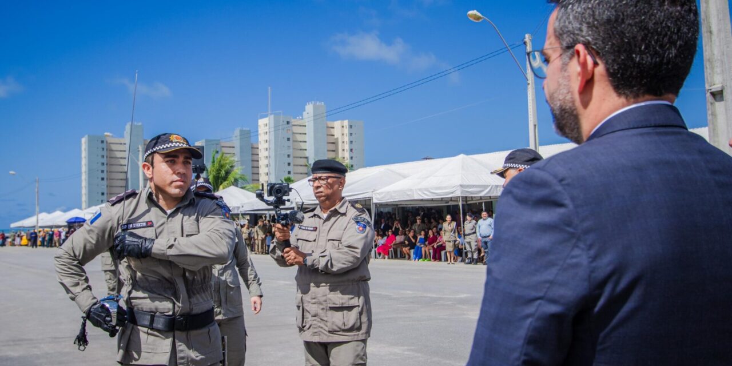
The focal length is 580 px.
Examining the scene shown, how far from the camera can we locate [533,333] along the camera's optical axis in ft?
3.81

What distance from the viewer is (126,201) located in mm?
3699

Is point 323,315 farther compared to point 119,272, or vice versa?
point 323,315

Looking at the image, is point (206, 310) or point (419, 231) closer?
point (206, 310)

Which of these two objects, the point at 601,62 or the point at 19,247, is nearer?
the point at 601,62

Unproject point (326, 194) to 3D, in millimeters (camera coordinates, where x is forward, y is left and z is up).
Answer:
(5051, 339, -101)

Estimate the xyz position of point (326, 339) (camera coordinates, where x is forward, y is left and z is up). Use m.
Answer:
(4.38, 0.29, -1.18)

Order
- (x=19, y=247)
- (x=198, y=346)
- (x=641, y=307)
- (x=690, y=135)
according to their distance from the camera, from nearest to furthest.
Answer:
(x=641, y=307), (x=690, y=135), (x=198, y=346), (x=19, y=247)

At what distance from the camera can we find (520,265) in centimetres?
119

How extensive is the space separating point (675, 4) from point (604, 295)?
0.72 m

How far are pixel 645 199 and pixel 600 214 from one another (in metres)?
0.11

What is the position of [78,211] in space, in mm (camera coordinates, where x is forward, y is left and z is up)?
(55125, 27208, -2675)

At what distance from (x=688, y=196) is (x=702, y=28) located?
166 inches

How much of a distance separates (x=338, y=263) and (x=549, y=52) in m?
3.22

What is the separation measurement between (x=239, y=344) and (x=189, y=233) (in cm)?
208

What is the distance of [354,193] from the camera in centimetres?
2336

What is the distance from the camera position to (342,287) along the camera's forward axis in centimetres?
457

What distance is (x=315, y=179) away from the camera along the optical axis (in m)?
5.14

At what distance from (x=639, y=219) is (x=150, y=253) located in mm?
2802

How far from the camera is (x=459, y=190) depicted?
62.7 ft

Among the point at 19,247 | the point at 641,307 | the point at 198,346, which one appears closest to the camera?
the point at 641,307

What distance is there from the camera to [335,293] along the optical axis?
14.9ft

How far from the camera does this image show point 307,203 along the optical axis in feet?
82.3
